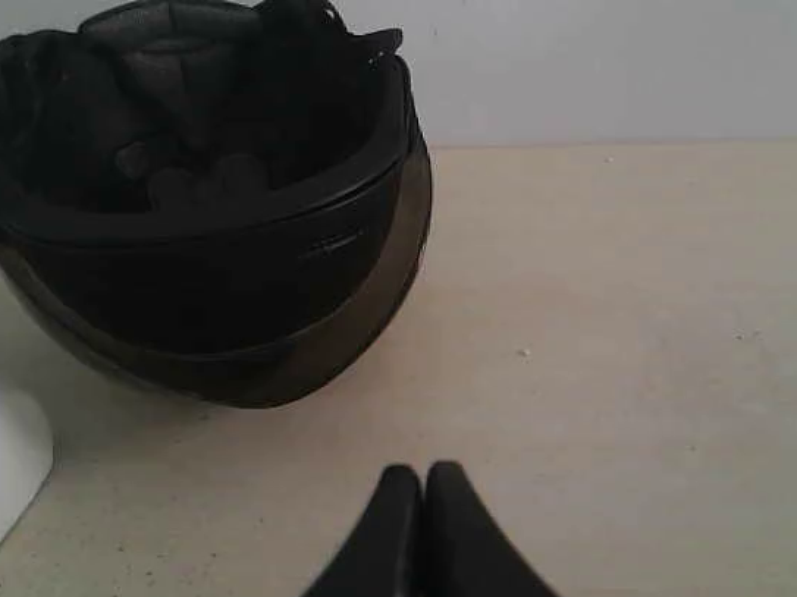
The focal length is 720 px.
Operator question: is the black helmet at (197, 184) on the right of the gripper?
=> Nope.
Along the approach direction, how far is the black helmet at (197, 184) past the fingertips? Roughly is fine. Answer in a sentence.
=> The forward offset of the black helmet at (197, 184) from the gripper's fingertips along the gripper's axis is 39 cm.
